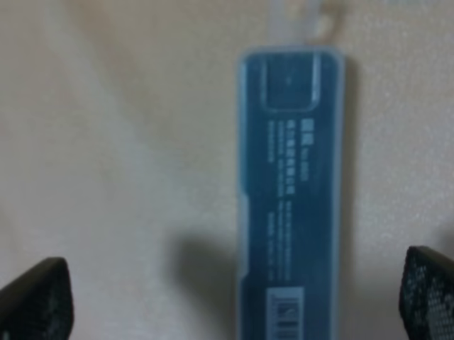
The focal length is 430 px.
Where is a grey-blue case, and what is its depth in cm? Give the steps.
Pixel: (292, 86)
Endpoints: (240, 193), (339, 194)
Size in pixels = √((339 − 240)² + (194 − 193)²) = 99 px
True size ≈ 3.3 cm
Distance = focal length × true size / size in pixels = 430 × 3.3 / 99 = 14.3 cm
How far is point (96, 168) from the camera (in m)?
0.158
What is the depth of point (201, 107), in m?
0.154
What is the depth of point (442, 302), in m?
0.100
